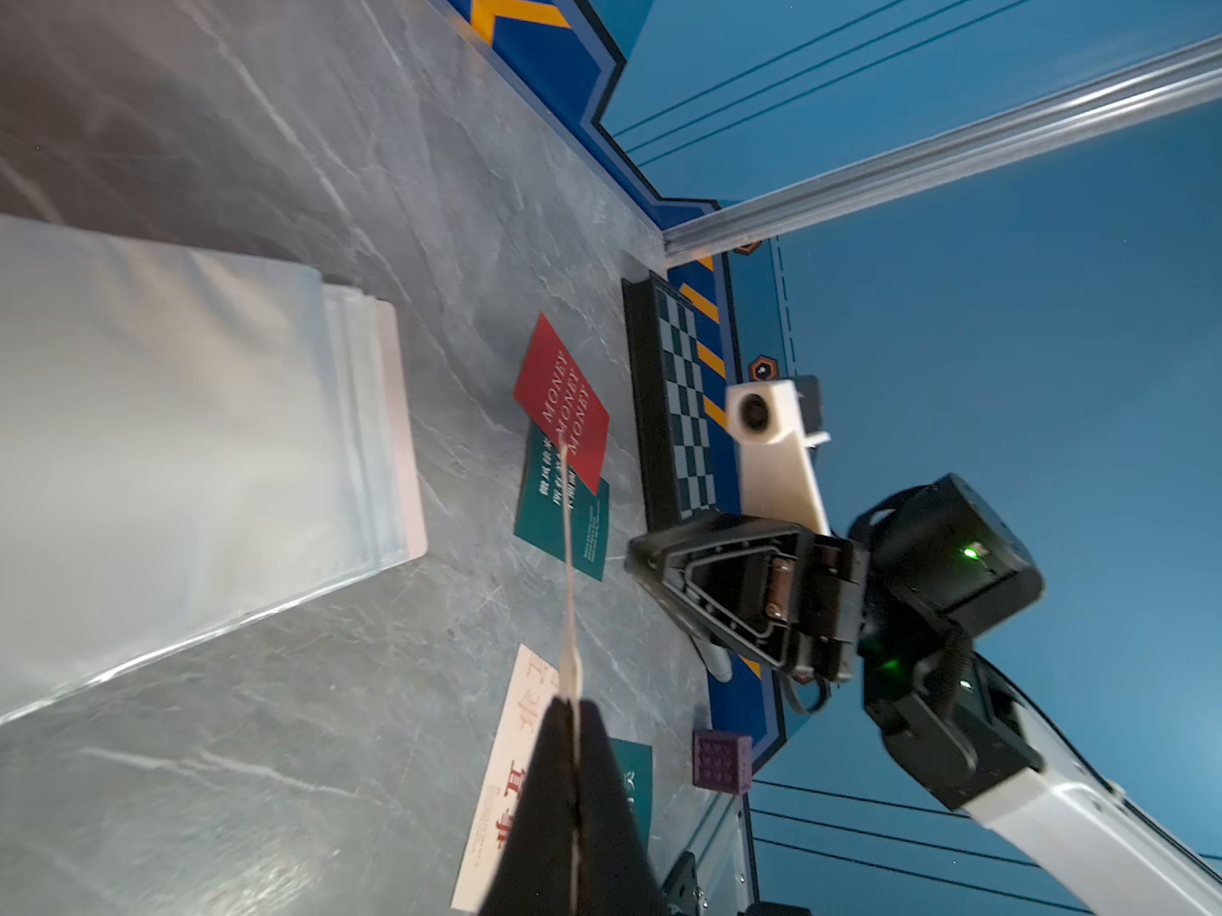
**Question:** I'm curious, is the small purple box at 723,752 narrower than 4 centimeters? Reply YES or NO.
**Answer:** NO

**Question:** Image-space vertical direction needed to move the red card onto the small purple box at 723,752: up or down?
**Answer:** Down

